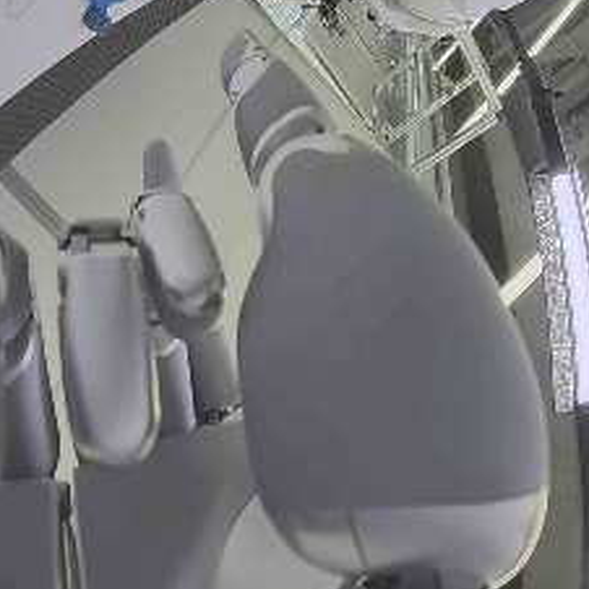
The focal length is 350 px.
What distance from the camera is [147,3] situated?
0.34 meters

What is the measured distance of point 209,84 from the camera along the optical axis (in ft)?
4.13

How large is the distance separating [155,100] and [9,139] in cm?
102.2

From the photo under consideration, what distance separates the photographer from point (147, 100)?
1109 mm

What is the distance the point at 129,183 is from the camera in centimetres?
105.7

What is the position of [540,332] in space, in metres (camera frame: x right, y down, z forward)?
(1.534, 0.245, 1.936)

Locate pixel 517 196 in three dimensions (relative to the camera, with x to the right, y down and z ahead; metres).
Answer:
(1.653, -0.504, 2.278)

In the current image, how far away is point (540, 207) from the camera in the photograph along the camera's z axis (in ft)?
1.93

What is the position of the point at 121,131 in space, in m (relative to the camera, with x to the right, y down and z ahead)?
(-0.591, -0.434, 1.045)

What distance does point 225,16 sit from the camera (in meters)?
1.18

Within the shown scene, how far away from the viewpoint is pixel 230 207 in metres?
1.36

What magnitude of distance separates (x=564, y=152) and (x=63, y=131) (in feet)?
4.36

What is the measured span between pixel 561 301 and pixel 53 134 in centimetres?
133.0

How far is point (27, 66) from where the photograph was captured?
196mm

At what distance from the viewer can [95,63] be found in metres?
0.33
